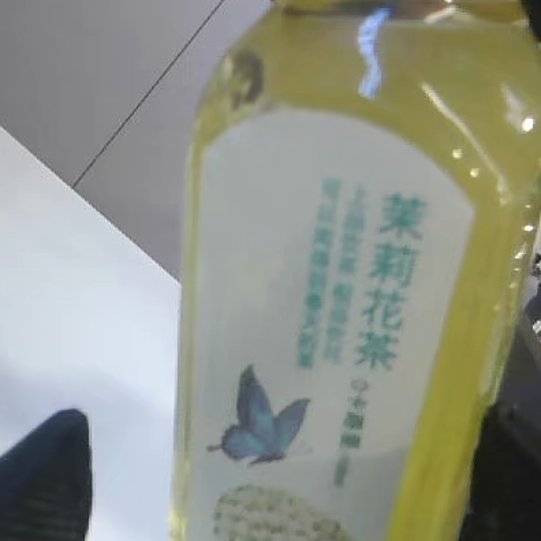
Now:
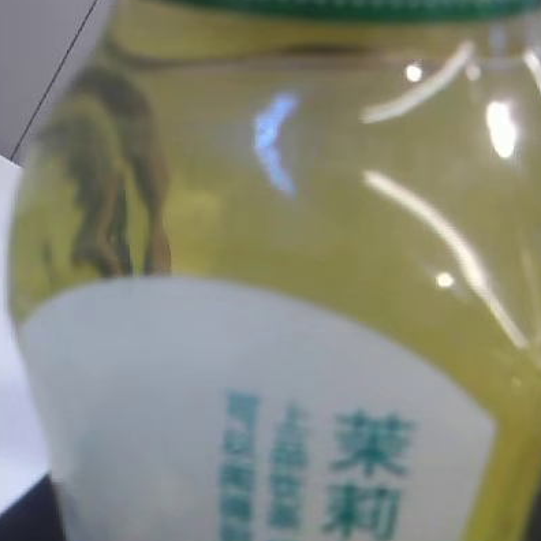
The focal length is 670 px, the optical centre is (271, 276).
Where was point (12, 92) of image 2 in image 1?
[80, 130]
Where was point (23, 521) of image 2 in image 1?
on the gripper
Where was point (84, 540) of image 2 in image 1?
on the gripper
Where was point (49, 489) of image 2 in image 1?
on the gripper
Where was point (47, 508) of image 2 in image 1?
on the gripper
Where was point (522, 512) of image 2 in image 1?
on the gripper
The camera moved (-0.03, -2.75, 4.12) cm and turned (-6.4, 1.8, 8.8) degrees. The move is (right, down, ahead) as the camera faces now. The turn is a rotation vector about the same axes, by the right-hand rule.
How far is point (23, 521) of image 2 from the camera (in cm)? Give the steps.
Same point in image 1: it moves with the camera, so can't triangulate
Depth by eye ≈ 8.2 cm
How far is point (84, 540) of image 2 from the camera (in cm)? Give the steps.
Same point in image 1: it moves with the camera, so can't triangulate
Depth by eye ≈ 7.5 cm
